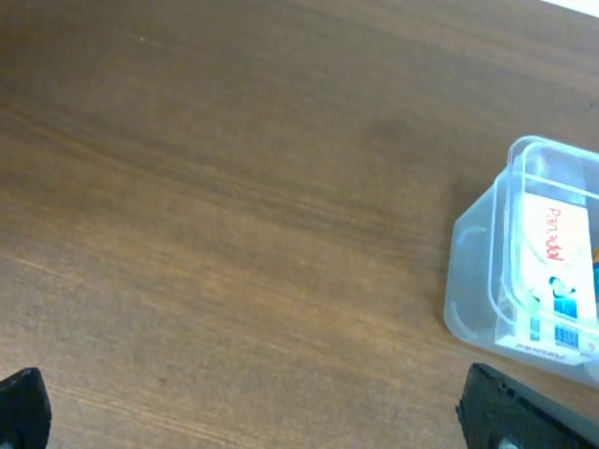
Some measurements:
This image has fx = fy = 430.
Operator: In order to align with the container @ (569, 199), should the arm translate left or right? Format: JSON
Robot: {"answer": "right"}
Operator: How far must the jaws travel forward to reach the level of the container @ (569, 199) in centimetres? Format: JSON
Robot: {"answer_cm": 24.0}
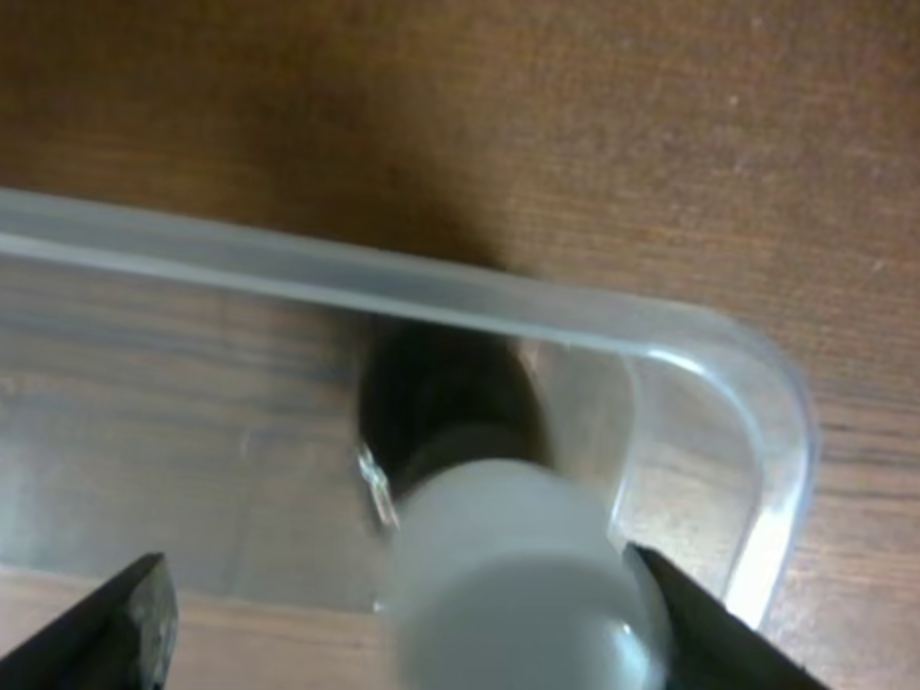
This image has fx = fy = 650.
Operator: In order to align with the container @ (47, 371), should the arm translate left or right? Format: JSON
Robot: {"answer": "left"}
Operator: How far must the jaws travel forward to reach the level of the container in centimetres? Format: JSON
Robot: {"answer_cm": 9.1}
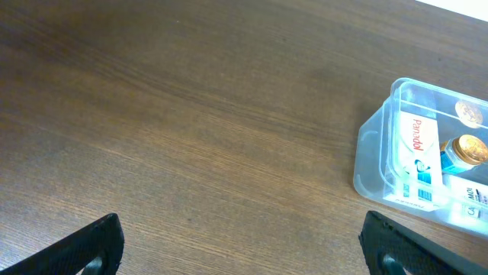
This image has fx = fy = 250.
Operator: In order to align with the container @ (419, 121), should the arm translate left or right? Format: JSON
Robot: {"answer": "right"}
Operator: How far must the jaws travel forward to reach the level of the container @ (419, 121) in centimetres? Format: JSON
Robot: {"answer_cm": 23.5}
